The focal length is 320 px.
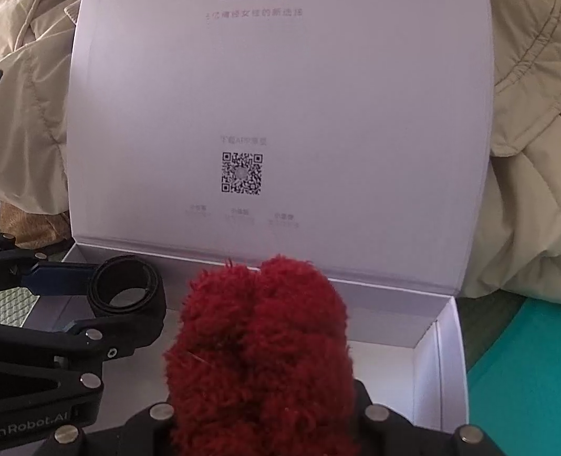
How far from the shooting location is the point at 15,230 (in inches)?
9.02

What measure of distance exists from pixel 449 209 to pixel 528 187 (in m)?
0.081

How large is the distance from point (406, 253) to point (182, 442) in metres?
0.122

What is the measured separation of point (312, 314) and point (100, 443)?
0.068 metres

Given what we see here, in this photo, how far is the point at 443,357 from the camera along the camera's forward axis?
5.34 inches

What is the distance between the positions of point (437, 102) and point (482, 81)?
28mm

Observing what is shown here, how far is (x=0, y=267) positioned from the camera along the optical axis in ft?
0.365

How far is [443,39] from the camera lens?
0.115 metres

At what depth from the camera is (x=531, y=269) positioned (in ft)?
0.615

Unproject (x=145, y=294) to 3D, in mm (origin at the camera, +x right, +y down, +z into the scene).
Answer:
(-70, 34, 156)

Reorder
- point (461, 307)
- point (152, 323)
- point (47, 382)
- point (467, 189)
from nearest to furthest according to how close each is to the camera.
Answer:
1. point (47, 382)
2. point (467, 189)
3. point (152, 323)
4. point (461, 307)

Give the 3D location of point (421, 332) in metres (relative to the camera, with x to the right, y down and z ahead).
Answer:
(0.082, 0.058, 0.166)

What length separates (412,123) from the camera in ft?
0.420

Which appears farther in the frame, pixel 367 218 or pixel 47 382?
pixel 367 218

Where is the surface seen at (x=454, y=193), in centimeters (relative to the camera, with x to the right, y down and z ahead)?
(7.9, -1.8, 13.2)

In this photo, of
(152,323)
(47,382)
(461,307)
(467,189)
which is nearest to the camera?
(47,382)

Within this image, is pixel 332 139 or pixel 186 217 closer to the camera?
pixel 332 139

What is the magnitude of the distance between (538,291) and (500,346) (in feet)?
0.200

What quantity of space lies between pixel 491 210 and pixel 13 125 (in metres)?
0.300

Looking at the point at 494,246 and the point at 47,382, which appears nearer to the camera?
the point at 47,382

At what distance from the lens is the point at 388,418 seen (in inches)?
2.80

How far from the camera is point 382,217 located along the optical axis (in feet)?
0.462

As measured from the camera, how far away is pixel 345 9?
12.0 cm
